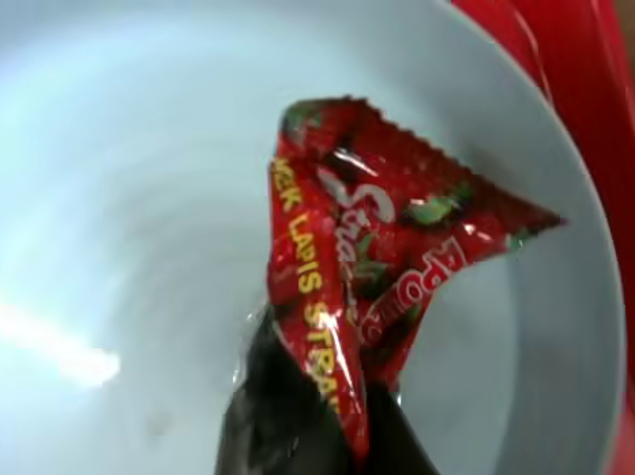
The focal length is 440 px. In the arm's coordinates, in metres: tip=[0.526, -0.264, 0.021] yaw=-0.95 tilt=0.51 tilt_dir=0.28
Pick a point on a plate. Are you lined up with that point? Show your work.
Plate: at (108, 102)
Going straight down, the gripper lands at: (347, 378)
Error right in the image ≈ -0.057 m
Error up in the image ≈ 0.065 m
Image right, in the arm's axes = (cos(yaw), sin(yaw)) = (cos(-0.95), sin(-0.95)) = (0.582, -0.813)
Image up, in the arm's axes = (-sin(yaw), cos(yaw)) = (0.813, 0.582)
Move = error right * image right + error up * image up = -0.057 * (0.582, -0.813) + 0.065 * (0.813, 0.582) = (0.020, 0.084) m
Goal = tip + move = (0.526, -0.264) + (0.020, 0.084) = (0.546, -0.180) m
Distance to move = sqrt(0.020^2 + 0.084^2) = 0.086 m
Lined up (within 0.02 m)? 0.086 >= 0.02, so no
